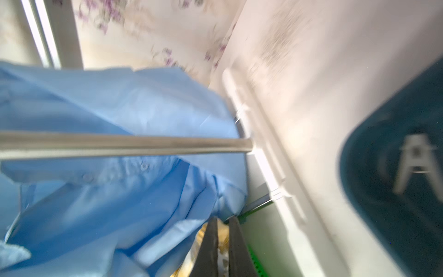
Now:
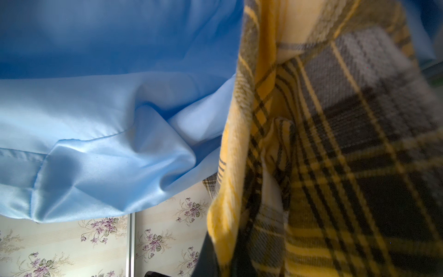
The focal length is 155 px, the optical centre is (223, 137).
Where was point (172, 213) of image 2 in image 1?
out of view
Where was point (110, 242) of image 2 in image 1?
out of view
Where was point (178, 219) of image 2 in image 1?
out of view
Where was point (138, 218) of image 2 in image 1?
out of view
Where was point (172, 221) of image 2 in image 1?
out of view
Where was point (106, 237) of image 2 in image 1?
out of view
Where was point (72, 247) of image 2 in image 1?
out of view
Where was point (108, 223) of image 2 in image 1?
out of view
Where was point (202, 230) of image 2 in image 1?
out of view
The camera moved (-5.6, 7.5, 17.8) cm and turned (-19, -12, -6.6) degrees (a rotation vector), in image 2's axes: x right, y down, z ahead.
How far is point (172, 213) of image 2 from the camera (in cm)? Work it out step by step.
In image 1: out of view, so can't triangulate
Depth ≈ 76.1 cm
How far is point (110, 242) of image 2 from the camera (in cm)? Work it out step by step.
In image 1: out of view, so can't triangulate
Depth ≈ 65.9 cm
